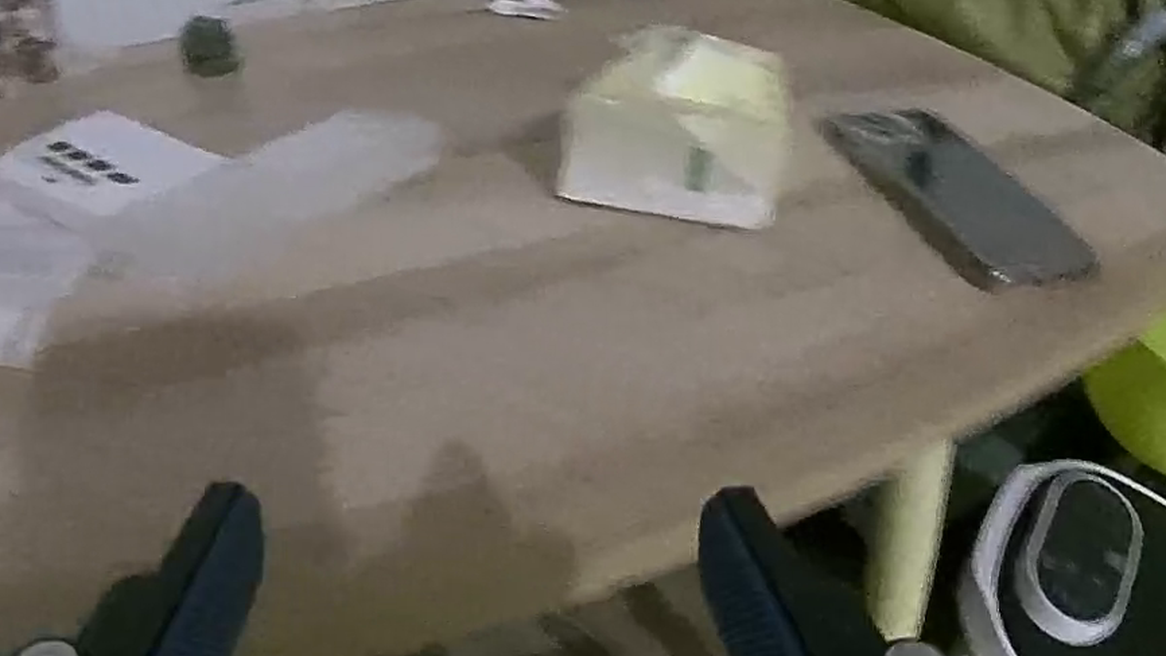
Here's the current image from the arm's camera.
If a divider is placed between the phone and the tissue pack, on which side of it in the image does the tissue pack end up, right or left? Left.
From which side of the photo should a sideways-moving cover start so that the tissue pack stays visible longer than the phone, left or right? Right.
